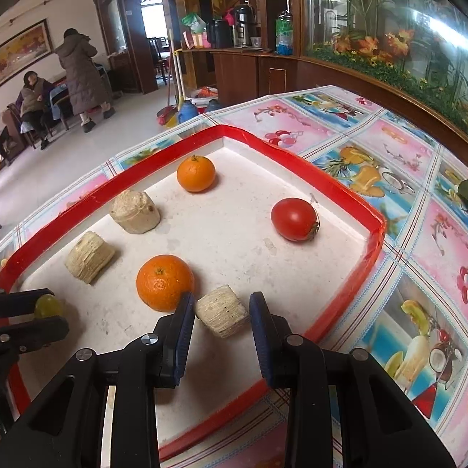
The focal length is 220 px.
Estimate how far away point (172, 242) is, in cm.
17.1
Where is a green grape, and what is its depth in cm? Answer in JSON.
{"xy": [48, 306], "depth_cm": 11.4}
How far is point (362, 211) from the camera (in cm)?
14.6
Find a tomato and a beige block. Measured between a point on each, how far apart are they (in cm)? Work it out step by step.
Tomato: at (293, 218), depth ≈ 14.4 cm
Beige block: at (91, 252), depth ≈ 14.3 cm
Offset in the image plane ≈ 14.6 cm
Depth offset = 14.4 − 14.3 = 0.1 cm
Total distance = √(offset in the image plane² + depth offset²) = √(14.6² + 0.1²) = 14.6 cm
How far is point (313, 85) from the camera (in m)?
0.957
